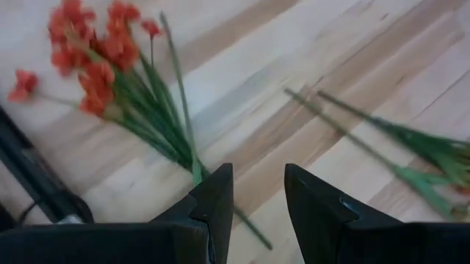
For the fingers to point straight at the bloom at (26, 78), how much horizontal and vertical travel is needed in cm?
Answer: left 22.3 cm / up 2.8 cm
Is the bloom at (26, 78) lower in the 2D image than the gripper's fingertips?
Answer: no
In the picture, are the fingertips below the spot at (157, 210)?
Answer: no
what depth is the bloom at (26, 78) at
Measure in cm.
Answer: approx. 23.7 cm
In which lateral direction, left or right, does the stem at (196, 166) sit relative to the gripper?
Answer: left
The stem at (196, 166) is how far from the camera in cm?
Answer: approx. 27.1 cm
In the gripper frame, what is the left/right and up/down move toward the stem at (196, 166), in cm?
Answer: left 5.7 cm / down 7.1 cm
